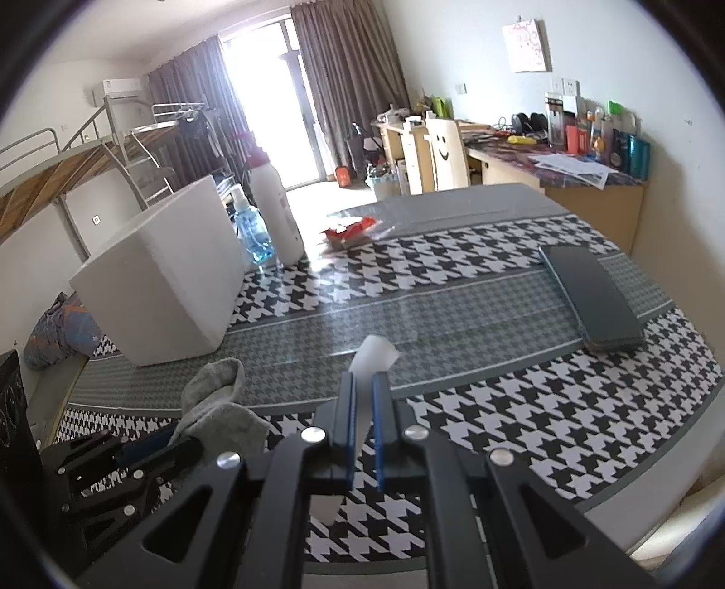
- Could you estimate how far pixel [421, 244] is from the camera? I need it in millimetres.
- 354 mm.
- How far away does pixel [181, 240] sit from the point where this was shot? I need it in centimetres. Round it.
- That's 24 cm.
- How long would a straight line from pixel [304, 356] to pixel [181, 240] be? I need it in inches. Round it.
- 7 in
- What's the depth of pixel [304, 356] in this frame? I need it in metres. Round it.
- 0.25 m from the camera.
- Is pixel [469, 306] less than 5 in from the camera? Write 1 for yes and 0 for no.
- 0
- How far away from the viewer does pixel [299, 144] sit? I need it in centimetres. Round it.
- I'd estimate 326 cm.
